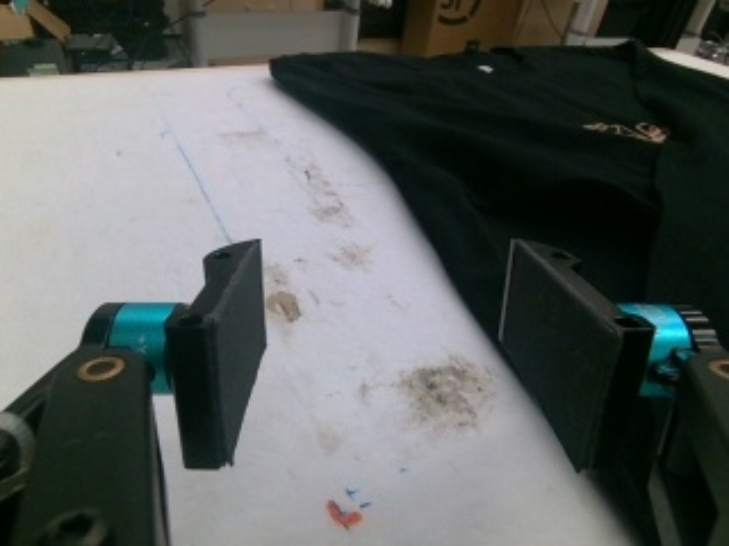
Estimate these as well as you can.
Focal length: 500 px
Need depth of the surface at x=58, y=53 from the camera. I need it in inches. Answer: approximately 52.9 in
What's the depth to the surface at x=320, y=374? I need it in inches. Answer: approximately 6.3 in
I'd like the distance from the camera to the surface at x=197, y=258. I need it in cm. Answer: approximately 20.1 cm
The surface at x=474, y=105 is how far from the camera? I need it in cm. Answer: approximately 36.7 cm
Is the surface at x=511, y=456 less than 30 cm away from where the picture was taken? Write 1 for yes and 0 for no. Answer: 1
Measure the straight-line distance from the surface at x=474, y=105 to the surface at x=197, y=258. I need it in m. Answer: approximately 0.253 m
